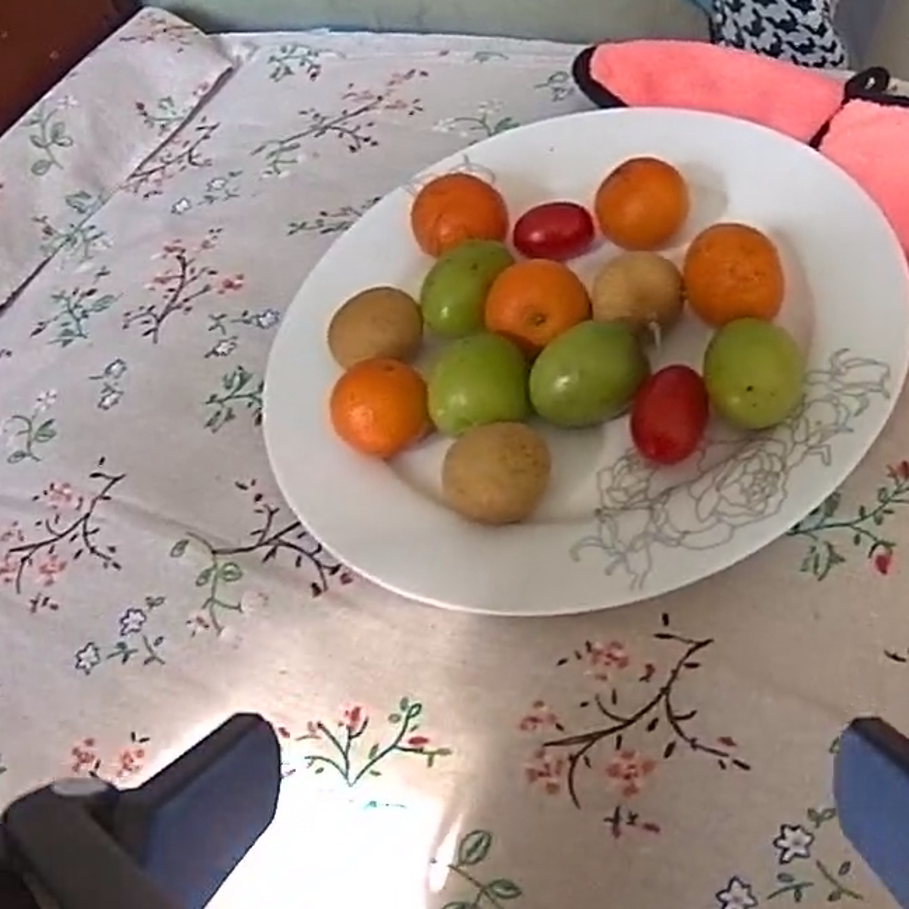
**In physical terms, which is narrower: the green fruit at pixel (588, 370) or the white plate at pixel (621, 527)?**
The green fruit

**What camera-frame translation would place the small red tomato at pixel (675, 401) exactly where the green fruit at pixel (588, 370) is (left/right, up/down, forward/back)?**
2.3 cm left, 0.9 cm up and 0.8 cm forward

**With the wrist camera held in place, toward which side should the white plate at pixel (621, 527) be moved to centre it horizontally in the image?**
Left

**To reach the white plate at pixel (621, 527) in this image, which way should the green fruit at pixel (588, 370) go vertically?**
Down

